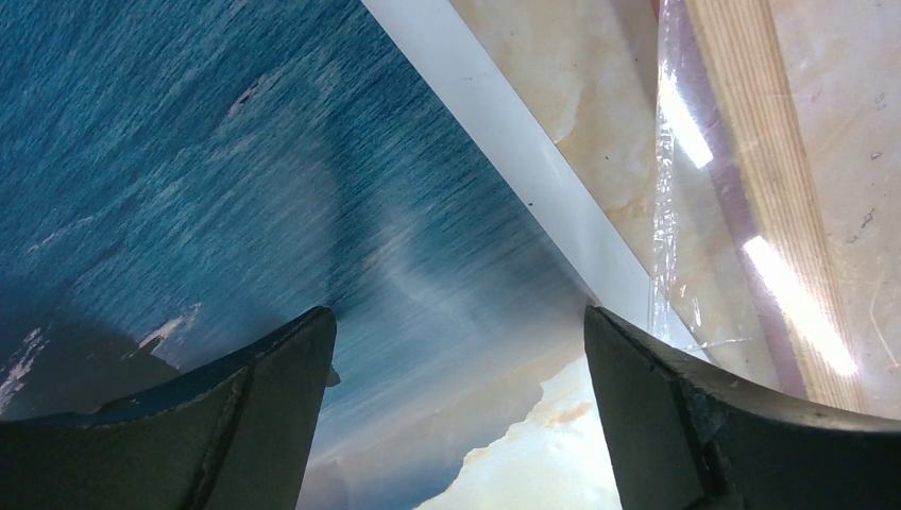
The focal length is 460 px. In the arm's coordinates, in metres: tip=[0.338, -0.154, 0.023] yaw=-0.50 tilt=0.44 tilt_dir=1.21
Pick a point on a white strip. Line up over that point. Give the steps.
White strip: at (423, 26)
Spot straight below the gripper: (458, 307)
Offset right in the image ≈ -0.009 m
Offset up in the image ≈ 0.084 m
Image right, in the arm's axes = (cos(yaw), sin(yaw)) = (cos(-0.50), sin(-0.50)) = (0.878, -0.479)
Image up, in the arm's axes = (-sin(yaw), cos(yaw)) = (0.479, 0.878)
Move = offset right × image right + offset up × image up = -0.009 × (0.878, -0.479) + 0.084 × (0.479, 0.878) = (0.032, 0.078) m
Target = tip + move = (0.338, -0.154) + (0.032, 0.078) = (0.370, -0.076) m
Length of the move = √(0.032² + 0.078²) = 0.084 m
Lined up before the move (within 0.02 m)? 0.084 ≥ 0.02, so no
